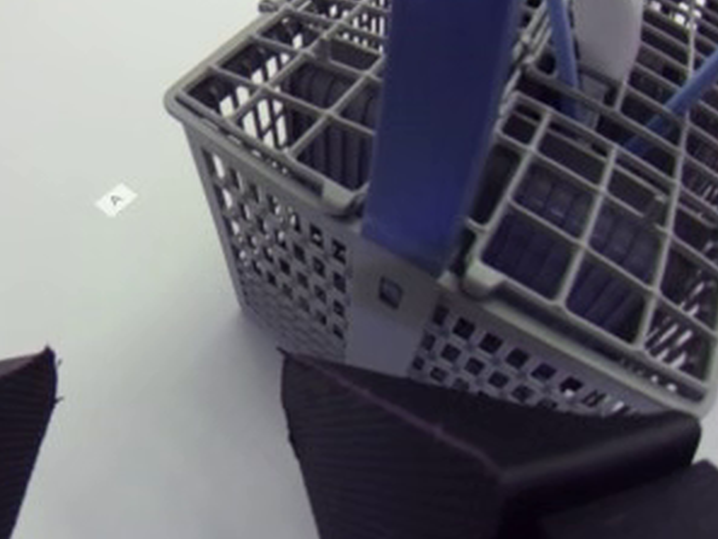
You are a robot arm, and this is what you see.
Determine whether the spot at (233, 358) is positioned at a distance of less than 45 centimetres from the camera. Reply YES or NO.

YES.

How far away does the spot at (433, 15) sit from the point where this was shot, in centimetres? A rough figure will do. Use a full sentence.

The spot at (433, 15) is at a depth of 7 centimetres.

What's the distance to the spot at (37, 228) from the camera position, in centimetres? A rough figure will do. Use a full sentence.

The spot at (37, 228) is at a depth of 25 centimetres.

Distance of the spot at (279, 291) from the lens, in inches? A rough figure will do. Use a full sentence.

The range from the camera to the spot at (279, 291) is 7 inches.

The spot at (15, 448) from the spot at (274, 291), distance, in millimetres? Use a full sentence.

The Euclidean distance from the spot at (15, 448) to the spot at (274, 291) measures 122 millimetres.

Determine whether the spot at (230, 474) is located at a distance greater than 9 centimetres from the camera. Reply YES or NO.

YES.

